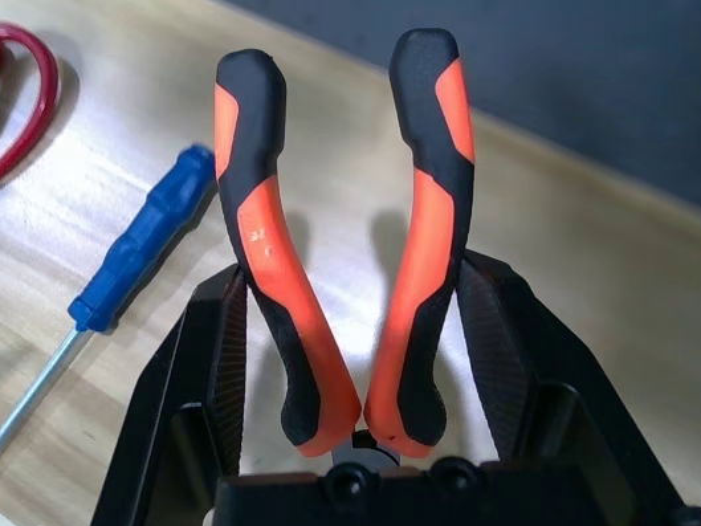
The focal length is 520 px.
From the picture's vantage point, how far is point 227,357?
0.323ft

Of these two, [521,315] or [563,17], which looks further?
[563,17]

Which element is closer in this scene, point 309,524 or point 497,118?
point 309,524

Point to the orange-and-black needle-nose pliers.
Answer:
[422, 231]

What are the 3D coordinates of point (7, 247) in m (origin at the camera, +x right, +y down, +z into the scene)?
(-0.150, -0.007, 0.219)

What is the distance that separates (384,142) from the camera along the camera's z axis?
0.229 m

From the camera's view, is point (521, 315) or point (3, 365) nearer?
point (521, 315)

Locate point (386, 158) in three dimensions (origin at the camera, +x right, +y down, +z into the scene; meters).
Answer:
(0.015, -0.046, 0.227)

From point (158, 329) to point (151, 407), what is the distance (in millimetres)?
138

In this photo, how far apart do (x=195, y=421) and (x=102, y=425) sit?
0.474 ft

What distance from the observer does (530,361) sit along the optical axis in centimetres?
9.0

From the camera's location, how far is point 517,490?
6.5 centimetres

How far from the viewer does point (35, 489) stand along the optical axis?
19.8 cm

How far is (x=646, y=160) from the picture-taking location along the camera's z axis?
202 millimetres

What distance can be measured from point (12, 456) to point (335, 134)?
187mm

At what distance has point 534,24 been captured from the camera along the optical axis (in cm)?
16.6

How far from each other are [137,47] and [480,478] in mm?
249

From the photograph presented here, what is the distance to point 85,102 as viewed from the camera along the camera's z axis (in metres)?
0.235
